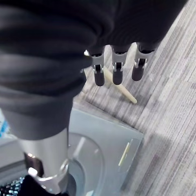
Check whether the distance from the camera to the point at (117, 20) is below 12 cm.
Yes
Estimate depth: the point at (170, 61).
63.9 cm
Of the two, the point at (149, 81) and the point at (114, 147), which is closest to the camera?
The point at (114, 147)
